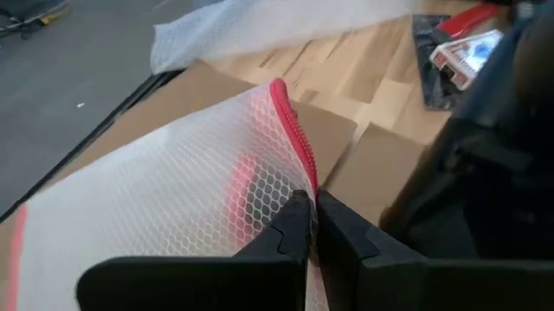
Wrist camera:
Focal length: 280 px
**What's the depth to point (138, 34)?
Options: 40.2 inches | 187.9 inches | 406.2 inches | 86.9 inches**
86.9 inches

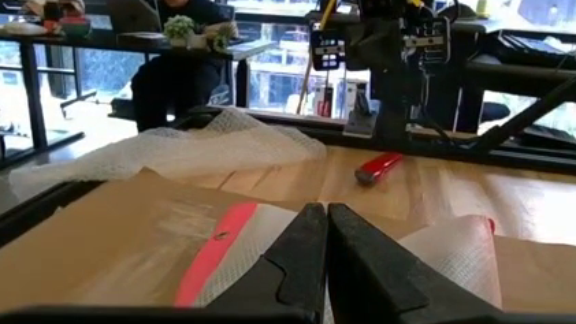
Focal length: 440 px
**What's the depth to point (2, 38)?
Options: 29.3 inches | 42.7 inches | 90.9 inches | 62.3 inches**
90.9 inches

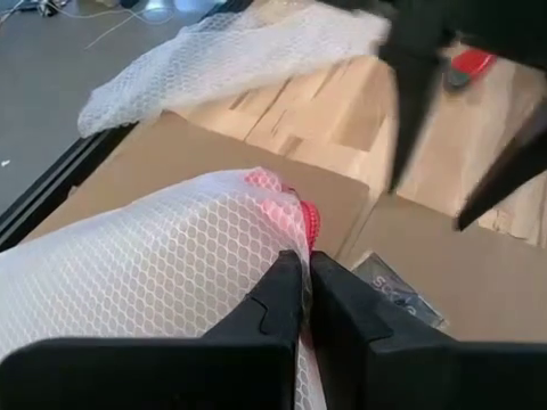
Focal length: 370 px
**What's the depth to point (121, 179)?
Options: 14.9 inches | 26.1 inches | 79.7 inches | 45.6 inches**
14.9 inches

